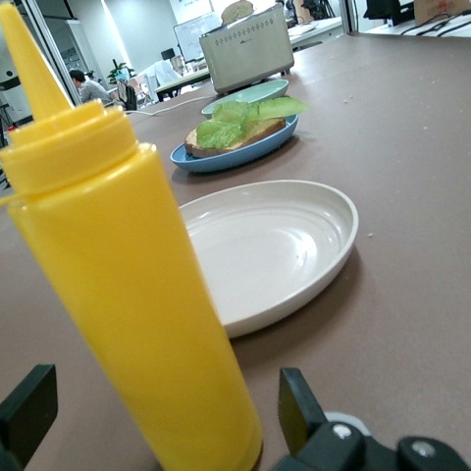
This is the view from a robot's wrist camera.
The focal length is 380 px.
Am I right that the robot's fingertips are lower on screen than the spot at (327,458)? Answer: Nope.
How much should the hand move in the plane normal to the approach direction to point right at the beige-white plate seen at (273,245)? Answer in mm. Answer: Right 71 mm, then up 38 mm.
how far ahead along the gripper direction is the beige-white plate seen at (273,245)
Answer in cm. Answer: About 13 cm.
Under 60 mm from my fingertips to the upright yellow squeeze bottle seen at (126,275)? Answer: Nope.
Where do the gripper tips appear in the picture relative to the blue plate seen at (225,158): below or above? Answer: Below.
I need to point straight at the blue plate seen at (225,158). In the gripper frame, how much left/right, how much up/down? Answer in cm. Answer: Right 5 cm, then up 12 cm.
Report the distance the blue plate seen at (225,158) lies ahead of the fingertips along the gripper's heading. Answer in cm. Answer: About 35 cm.
